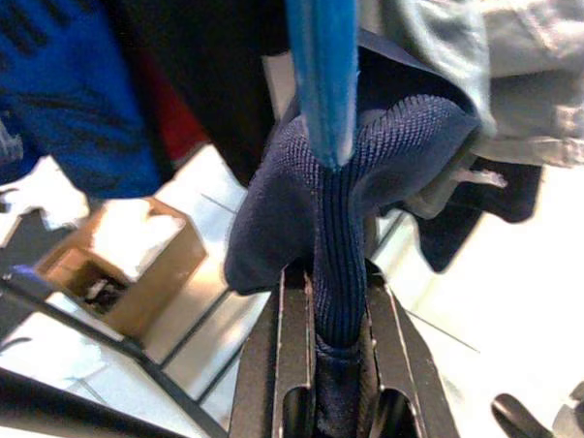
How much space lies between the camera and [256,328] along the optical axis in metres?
0.077

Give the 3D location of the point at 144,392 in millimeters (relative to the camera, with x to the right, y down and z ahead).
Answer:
(-345, 407, 932)

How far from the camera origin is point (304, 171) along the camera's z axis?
0.238 ft

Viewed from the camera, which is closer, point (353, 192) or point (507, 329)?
point (353, 192)

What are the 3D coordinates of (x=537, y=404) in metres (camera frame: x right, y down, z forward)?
(0.506, 0.383, 0.809)

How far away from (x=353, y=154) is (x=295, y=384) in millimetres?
40

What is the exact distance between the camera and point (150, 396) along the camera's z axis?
924 millimetres

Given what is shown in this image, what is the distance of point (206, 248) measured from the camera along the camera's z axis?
111.5 cm

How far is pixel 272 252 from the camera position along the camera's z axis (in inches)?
4.51

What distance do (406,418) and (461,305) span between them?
3.230ft

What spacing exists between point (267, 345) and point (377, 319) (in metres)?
0.022

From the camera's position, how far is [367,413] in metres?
0.071

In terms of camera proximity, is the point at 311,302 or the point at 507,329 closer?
the point at 311,302

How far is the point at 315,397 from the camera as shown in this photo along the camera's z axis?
70mm

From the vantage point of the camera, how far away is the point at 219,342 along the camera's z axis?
964 mm

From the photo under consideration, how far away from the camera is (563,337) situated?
88.0cm

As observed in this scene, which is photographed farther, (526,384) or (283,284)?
(526,384)

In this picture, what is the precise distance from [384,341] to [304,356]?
0.049 ft

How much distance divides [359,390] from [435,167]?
49mm

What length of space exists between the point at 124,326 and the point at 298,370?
3.266ft

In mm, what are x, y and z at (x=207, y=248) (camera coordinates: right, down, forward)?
(-237, 83, 1121)
